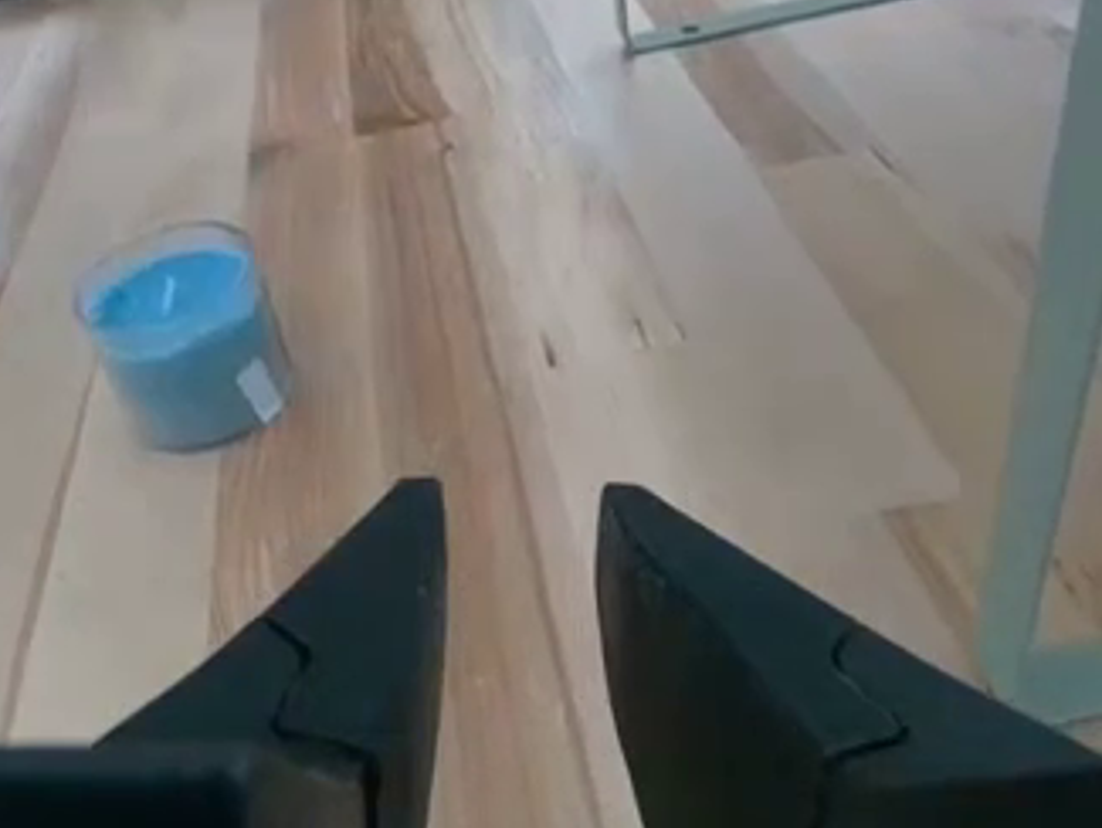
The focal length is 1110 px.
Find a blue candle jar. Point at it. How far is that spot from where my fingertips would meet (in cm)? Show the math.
Where the fingertips would meet: at (523, 528), depth ~ 10.9 cm
Blue candle jar: at (171, 300), depth ~ 29.6 cm
Forward = object depth - fingertip depth = 29.6 - 10.9 = 18.7 cm
Right of the fingertips ~ -7.6 cm
Down from the fingertips ~ -2.9 cm
Straight-line distance = sqrt(forward**2 + right**2 + down**2) = sqrt(18.7**2 + (-7.6)**2 + (-2.9)**2) = 20.4 cm
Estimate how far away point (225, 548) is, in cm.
27.8
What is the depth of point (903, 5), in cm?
44.6
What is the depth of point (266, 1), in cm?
59.2
